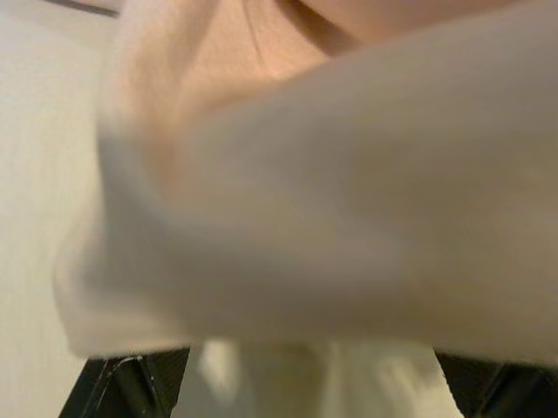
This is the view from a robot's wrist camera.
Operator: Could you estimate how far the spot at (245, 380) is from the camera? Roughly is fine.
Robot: That's 13 centimetres.
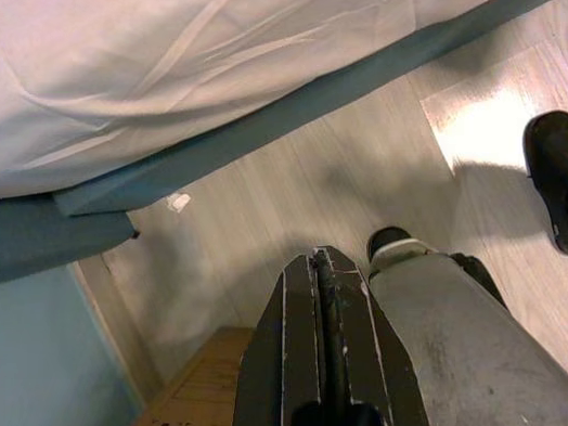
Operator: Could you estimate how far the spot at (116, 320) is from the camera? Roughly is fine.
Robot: That's 74 centimetres.
